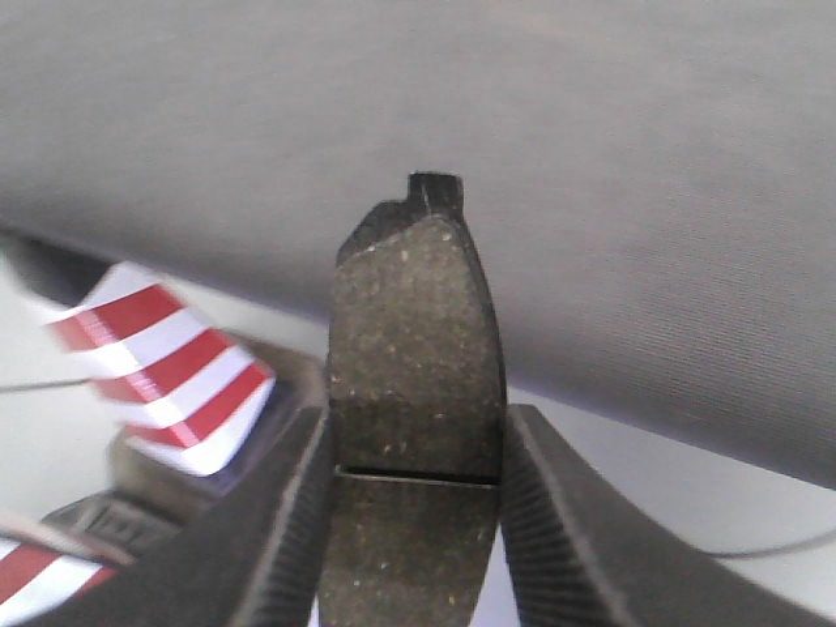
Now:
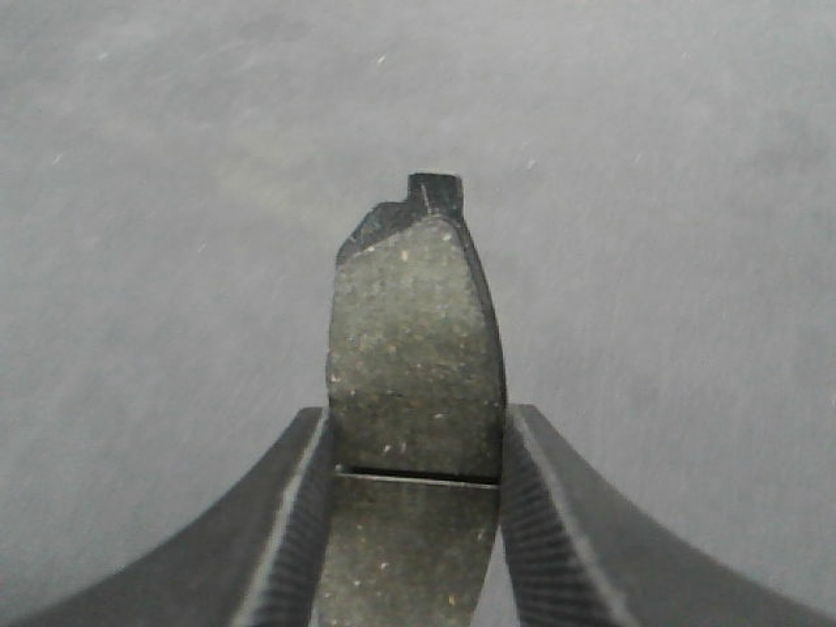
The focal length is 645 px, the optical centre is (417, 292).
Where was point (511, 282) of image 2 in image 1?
[752, 91]
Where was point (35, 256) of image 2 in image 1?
[324, 58]
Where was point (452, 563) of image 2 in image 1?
moved
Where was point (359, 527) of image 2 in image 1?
moved
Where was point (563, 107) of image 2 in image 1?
out of view
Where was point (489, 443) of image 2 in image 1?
moved
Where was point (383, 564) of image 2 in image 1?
moved
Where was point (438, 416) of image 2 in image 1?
moved
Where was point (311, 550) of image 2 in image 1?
on the gripper
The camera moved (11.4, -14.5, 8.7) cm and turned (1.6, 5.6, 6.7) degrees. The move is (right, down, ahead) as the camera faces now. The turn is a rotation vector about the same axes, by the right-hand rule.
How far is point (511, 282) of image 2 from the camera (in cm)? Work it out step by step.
In image 1: (752, 91)
Lens distortion: small
With the camera's turn undone = (752, 91) rotated by (-1.6, -5.6, -6.7) degrees = (650, 86)
Shift in y = 86 - 282 = -196 px
Pixels from centre = 86 - 292 = -206 px
Depth = (focal length × move down - pixels from centre × move ahead) / shift = (645 × (-14.5) - (-206) × 8.7) / (-196) = (-9352.5 - (-1792.2)) / (-196) = -7560.3 / (-196) = 38.6 cm
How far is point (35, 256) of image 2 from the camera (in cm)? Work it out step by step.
In image 1: (324, 58)
Lens distortion: small
With the camera's turn undone = (324, 58) rotated by (-1.6, -5.6, -6.7) degrees = (234, 90)
Shift in x = 234 - 35 = 199 px
Pixels from centre = 234 - 417 = -183 px
Depth = (focal length × move right - pixels from centre × move ahead) / shift = (645 × 11.4 - (-183) × 8.7) / 199 = (7353 - (-1592.1)) / 199 = 8945.1 / 199 = 45.0 cm
